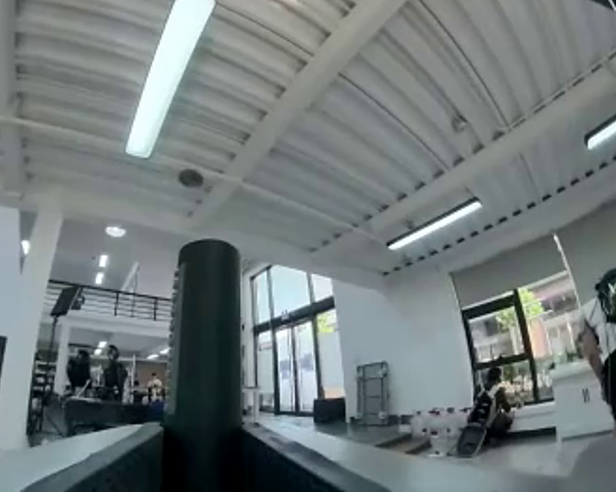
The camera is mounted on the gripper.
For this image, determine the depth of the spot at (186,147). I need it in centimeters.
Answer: 223.6cm.
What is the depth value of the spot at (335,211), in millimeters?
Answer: 3534mm.
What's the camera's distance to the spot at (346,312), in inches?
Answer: 235.2in.
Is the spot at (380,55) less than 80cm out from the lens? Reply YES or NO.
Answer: NO.
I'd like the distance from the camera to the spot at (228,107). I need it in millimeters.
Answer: 2027mm.
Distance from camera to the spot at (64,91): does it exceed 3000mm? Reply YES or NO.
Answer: NO.
